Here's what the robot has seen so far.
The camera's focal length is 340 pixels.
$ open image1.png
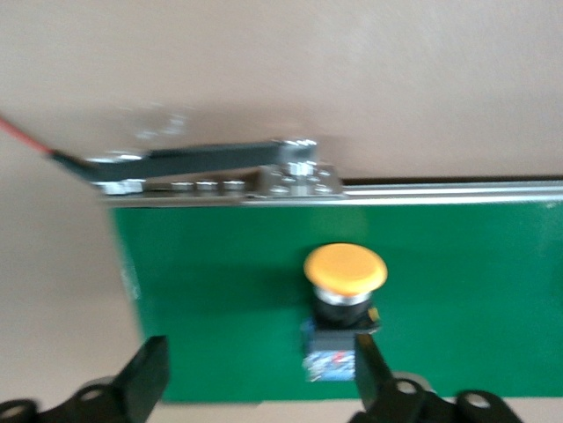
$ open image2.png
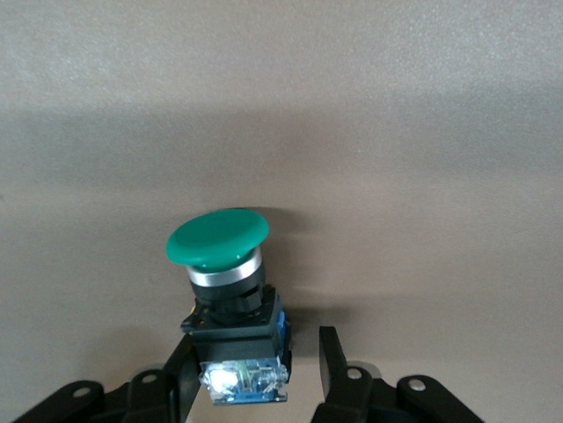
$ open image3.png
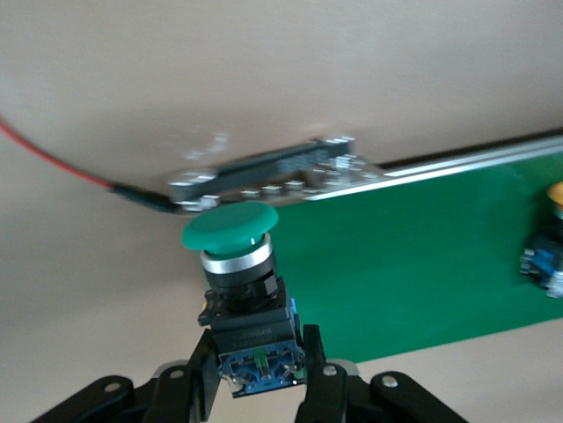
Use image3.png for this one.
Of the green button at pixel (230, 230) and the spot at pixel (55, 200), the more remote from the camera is the spot at pixel (55, 200).
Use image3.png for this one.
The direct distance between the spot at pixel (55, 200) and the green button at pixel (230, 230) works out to 21.1 centimetres.
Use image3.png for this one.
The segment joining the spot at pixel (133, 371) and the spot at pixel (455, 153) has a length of 37.2 centimetres.
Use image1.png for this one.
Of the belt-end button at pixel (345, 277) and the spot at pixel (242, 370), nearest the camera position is the belt-end button at pixel (345, 277).
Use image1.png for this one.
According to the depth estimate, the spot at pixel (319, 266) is 18.7 centimetres from the camera.
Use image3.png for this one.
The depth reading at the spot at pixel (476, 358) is 39.4 centimetres.
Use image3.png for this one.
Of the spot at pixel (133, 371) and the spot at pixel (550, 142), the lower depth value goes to the spot at pixel (550, 142).
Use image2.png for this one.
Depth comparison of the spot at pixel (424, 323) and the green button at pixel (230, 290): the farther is the spot at pixel (424, 323).
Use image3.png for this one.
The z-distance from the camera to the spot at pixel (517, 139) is 28.9 centimetres.
